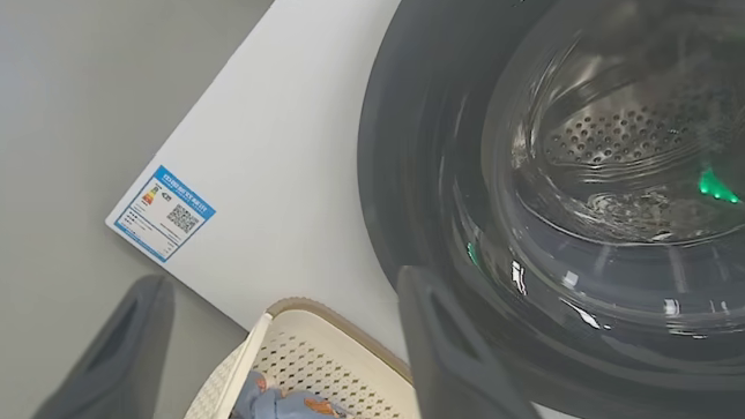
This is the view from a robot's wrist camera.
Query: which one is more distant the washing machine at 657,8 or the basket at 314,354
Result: It's the basket.
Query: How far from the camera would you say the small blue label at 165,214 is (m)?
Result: I'd say 0.536 meters.
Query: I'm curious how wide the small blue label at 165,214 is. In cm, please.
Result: Around 6.4 centimeters across.
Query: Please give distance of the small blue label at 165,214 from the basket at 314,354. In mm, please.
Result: The distance is about 201 millimeters.
